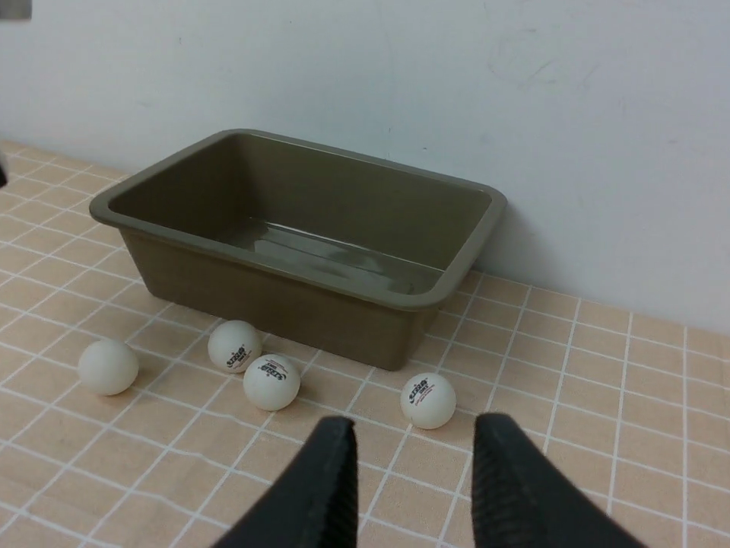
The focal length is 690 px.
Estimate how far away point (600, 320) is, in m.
0.641
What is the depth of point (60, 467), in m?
0.445
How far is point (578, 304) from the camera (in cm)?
66.1
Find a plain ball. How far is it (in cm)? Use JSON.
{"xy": [108, 367], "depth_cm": 48.6}
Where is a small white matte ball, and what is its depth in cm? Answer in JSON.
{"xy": [429, 398], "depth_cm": 47.9}
